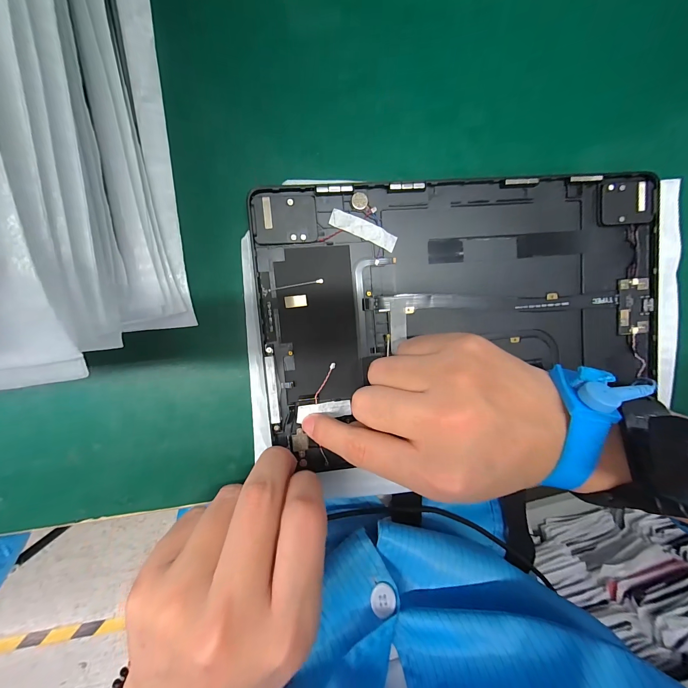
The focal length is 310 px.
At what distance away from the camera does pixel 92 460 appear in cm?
17.7

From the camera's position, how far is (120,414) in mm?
179

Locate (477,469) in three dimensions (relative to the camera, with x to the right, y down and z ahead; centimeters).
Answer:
(5.8, 5.4, 13.1)

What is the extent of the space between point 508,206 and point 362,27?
138 millimetres

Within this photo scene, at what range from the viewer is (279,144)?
0.182m

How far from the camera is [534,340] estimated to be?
7.81 inches

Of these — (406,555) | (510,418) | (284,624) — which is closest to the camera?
(284,624)

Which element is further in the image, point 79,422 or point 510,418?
point 79,422

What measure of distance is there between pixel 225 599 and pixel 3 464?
0.536 feet

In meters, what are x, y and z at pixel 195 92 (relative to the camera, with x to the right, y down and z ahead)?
(-0.085, -0.144, 0.175)

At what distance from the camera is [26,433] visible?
0.175 meters

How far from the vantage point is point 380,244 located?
182 millimetres

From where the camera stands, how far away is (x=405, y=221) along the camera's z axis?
0.184 metres

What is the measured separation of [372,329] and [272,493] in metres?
0.103

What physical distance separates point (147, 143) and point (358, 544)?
0.298 meters

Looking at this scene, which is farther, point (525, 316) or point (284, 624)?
point (525, 316)

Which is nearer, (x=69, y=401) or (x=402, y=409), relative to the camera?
(x=402, y=409)

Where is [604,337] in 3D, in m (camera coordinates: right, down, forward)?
(0.174, -0.005, 0.204)

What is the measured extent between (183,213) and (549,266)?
22.5 centimetres

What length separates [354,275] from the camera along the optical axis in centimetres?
18.3

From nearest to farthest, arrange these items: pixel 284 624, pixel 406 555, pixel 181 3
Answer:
pixel 284 624
pixel 181 3
pixel 406 555

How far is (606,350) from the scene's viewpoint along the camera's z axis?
0.670 feet

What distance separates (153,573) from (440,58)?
0.306 meters
